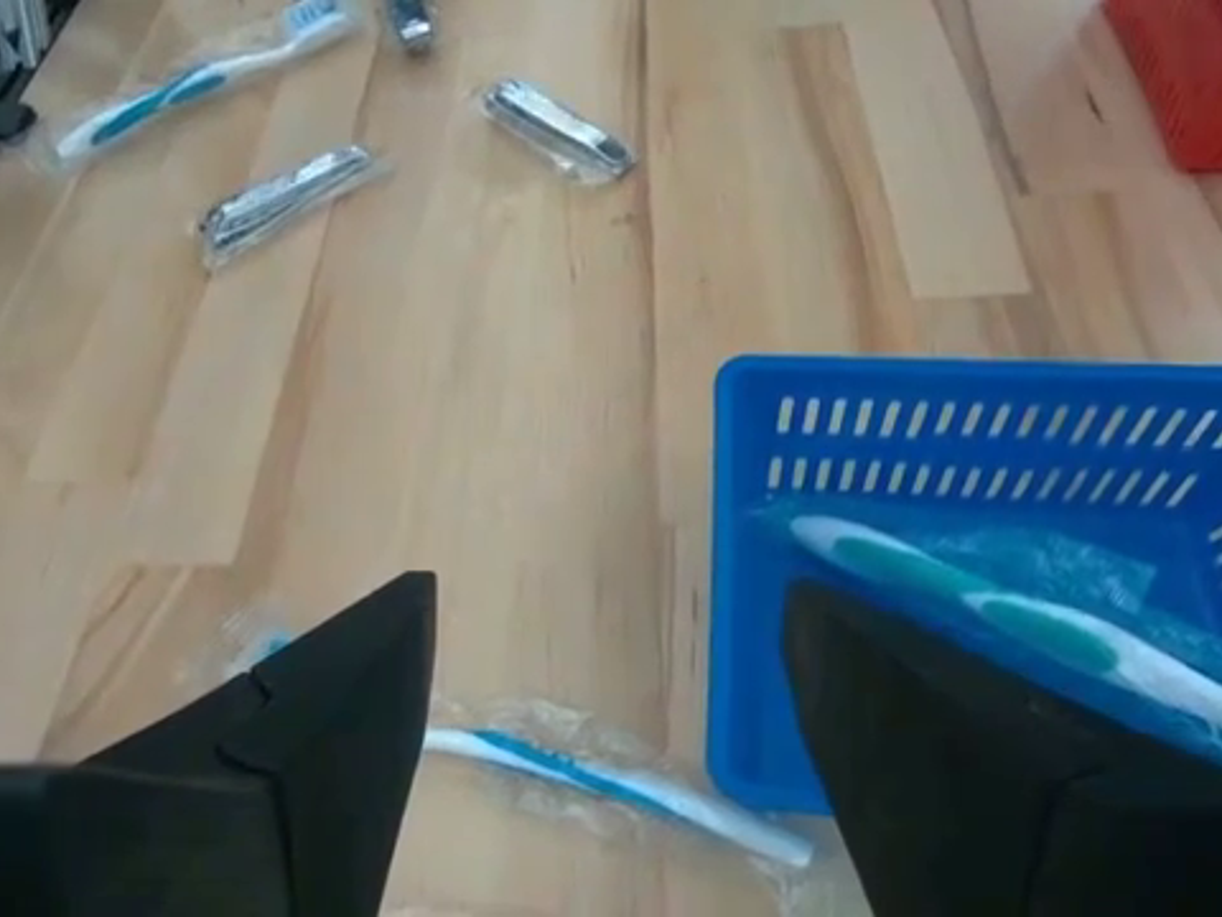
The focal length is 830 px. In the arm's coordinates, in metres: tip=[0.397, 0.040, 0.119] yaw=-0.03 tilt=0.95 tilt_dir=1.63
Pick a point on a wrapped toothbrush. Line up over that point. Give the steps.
Wrapped toothbrush: at (581, 762)
Going straight down, the gripper lands at: (651, 802)
Gap right in the image ~ -0.017 m
Gap up in the image ~ 0.010 m
Image right, in the arm's axes = (cos(yaw), sin(yaw)) = (cos(-0.03), sin(-0.03)) = (1.000, -0.030)
Image up, in the arm's axes = (-sin(yaw), cos(yaw)) = (0.030, 1.000)
Move = gap right * image right + gap up * image up = -0.017 * (1.000, -0.030) + 0.010 * (0.030, 1.000) = (-0.017, 0.011) m
Goal = tip + move = (0.397, 0.040) + (-0.017, 0.011) = (0.380, 0.051) m
Distance to move = sqrt((-0.017)**2 + 0.011**2) = 0.02025 m
Lined up to begin with (within 0.02 m)? 0.02025 >= 0.02, so no
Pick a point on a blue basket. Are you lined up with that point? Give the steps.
Blue basket: at (1014, 419)
Going straight down, the gripper lands at: (651, 802)
Gap right in the image ~ 0.103 m
Gap up in the image ~ 0.087 m
Image right, in the arm's axes = (cos(yaw), sin(yaw)) = (cos(-0.03), sin(-0.03)) = (1.000, -0.030)
Image up, in the arm's axes = (-sin(yaw), cos(yaw)) = (0.030, 1.000)
Move = gap right * image right + gap up * image up = 0.103 * (1.000, -0.030) + 0.087 * (0.030, 1.000) = (0.106, 0.084) m
Goal = tip + move = (0.397, 0.040) + (0.106, 0.084) = (0.503, 0.124) m
Distance to move = sqrt(0.106**2 + 0.084**2) = 0.135 m
Lined up (within 0.02 m)? 0.135 >= 0.02, so no
